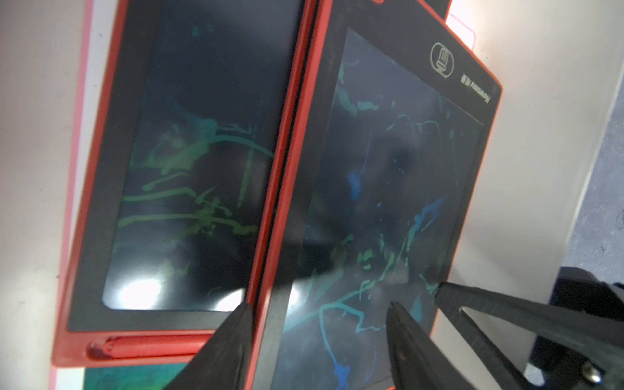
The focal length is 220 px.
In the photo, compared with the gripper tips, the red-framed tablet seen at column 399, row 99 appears higher.
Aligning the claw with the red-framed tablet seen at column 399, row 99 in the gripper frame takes 5 cm right and 8 cm up.
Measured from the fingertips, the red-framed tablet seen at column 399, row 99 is 11 cm away.
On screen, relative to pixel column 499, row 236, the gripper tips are lower.
